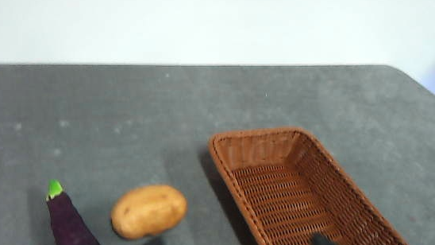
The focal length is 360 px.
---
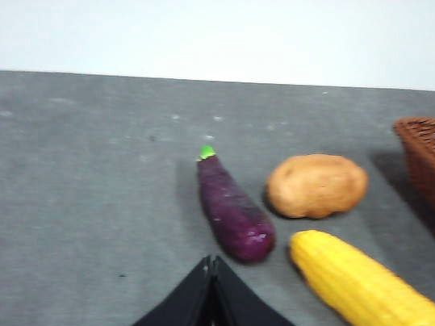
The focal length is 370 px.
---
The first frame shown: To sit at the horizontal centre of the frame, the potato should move right.
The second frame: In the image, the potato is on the right.
